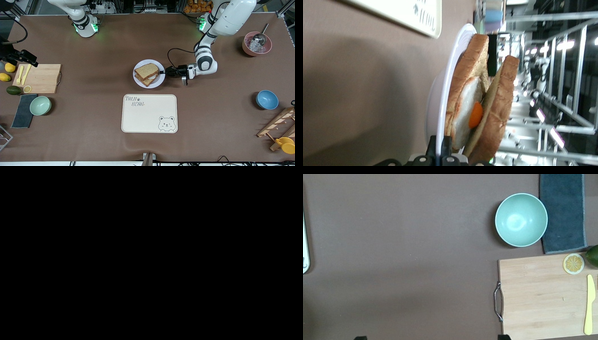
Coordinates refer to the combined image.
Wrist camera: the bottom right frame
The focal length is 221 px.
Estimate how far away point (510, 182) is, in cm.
59.0
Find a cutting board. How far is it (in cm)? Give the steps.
Pixel: (548, 297)
Edge pixels: (555, 254), (562, 337)
Apparent span = √((562 − 555)² + (337 − 254)²) = 83 px
Real span ≈ 23.8 cm
Depth = focal length × real span ÷ apparent span = 221 × 23.8 ÷ 83 = 63.4 cm
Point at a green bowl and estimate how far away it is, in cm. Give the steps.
Pixel: (522, 219)
Edge pixels: (521, 193), (521, 247)
Apparent span = 247 − 193 = 54 px
Real span ≈ 13.6 cm
Depth = focal length × real span ÷ apparent span = 221 × 13.6 ÷ 54 = 55.7 cm
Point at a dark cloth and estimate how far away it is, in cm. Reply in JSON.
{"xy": [562, 206], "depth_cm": 59.5}
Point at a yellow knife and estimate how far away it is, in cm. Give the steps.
Pixel: (589, 306)
Edge pixels: (588, 334), (591, 276)
Apparent span = √((591 − 588)² + (334 − 276)²) = 58 px
Real span ≈ 16.7 cm
Depth = focal length × real span ÷ apparent span = 221 × 16.7 ÷ 58 = 63.6 cm
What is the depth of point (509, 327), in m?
0.615
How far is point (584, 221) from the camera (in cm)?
60.2
